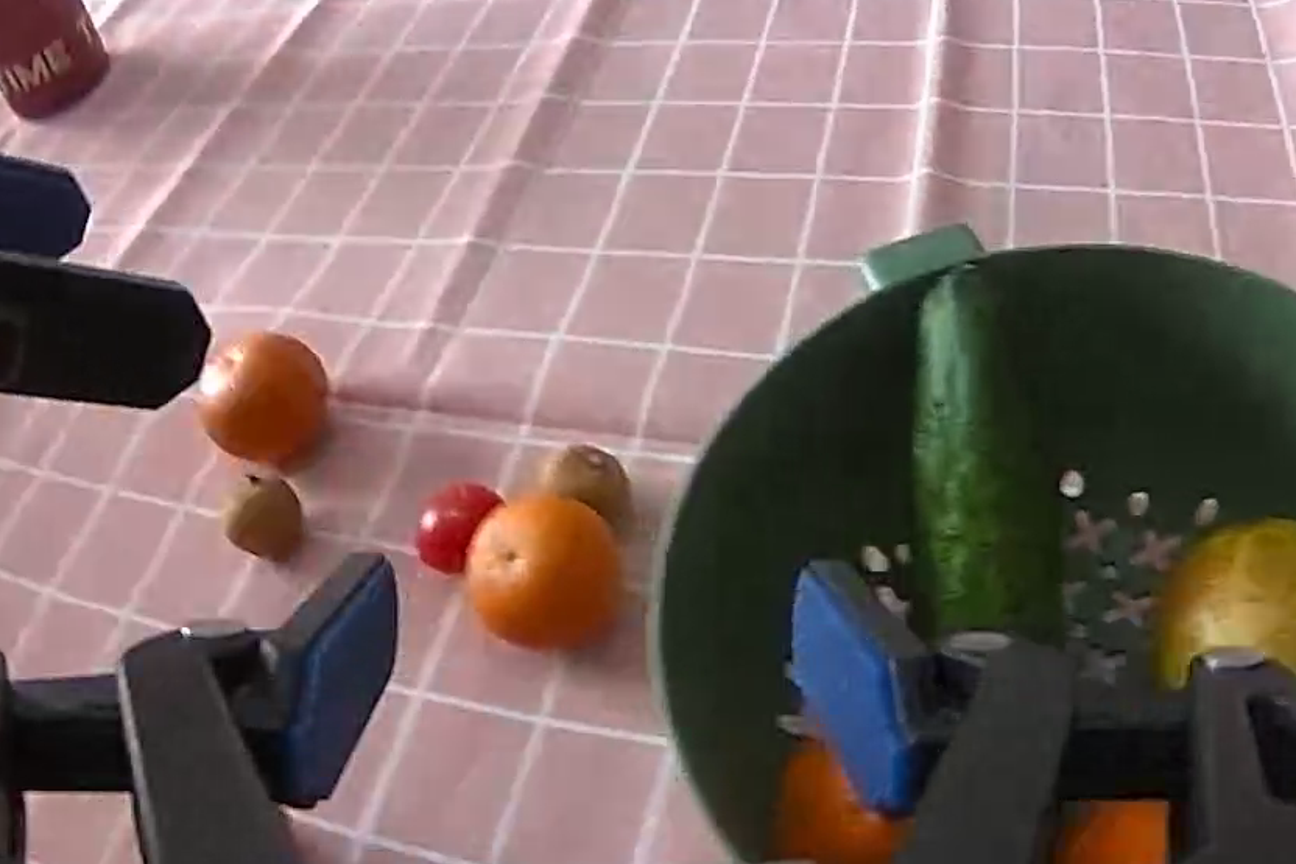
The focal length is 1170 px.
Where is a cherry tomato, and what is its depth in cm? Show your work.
Location: (455, 523)
Edge pixels: (427, 567), (474, 483)
Span in pixels = √((474 - 427)² + (567 - 483)²) = 96 px
Real span ≈ 2.9 cm
Depth = focal length · real span / span in pixels = 1170 · 2.9 / 96 = 35.3 cm
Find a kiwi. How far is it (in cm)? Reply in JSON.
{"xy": [591, 481], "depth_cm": 33.5}
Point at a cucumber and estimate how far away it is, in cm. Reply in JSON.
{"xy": [977, 474], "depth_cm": 25.3}
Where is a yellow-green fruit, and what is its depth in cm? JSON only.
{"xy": [1273, 606], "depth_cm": 21.8}
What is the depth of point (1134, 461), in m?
0.30
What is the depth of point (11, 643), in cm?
36.1
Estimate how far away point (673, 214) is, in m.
0.44
